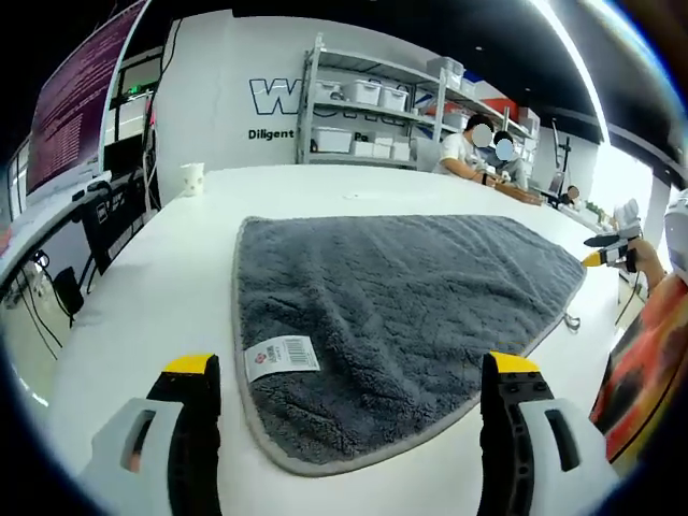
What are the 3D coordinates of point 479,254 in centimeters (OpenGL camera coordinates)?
(20.7, 0.5, -31.5)

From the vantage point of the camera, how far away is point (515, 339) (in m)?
0.17

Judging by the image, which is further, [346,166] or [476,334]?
[346,166]

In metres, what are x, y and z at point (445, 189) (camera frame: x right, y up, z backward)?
(0.391, 0.272, -0.826)

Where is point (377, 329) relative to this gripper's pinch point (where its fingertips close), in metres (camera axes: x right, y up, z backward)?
(0.027, -0.009, -0.056)

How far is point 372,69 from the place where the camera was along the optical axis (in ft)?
6.46

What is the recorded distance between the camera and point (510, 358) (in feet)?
0.28

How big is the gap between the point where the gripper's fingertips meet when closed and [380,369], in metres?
0.04

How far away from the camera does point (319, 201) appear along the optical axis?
48.6 cm

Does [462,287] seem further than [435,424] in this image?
Yes

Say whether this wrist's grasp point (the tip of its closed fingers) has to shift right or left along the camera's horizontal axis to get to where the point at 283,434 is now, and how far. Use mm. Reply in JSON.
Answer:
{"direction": "left", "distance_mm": 35}

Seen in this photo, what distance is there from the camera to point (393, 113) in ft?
6.55

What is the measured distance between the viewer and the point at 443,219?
17.22 inches

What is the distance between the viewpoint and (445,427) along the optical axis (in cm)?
10.5

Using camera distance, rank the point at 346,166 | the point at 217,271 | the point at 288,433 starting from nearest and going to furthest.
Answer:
the point at 288,433, the point at 217,271, the point at 346,166

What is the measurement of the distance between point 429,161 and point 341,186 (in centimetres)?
139.0

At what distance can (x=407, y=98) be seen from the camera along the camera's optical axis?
8.308ft

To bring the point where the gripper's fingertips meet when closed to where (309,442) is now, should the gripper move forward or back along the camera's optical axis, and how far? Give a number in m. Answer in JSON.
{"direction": "back", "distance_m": 0.028}

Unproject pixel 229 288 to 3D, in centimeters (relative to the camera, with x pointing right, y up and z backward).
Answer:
(-11.9, -3.1, -20.7)

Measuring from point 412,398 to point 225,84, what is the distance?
9.422 feet

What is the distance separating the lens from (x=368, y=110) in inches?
81.14

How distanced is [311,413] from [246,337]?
7.9cm

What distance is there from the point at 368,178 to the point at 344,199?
326 mm

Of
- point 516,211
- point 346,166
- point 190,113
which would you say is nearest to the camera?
point 516,211

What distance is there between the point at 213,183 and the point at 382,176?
63.9cm

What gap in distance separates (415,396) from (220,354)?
0.14 m

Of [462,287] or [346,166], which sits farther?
[346,166]
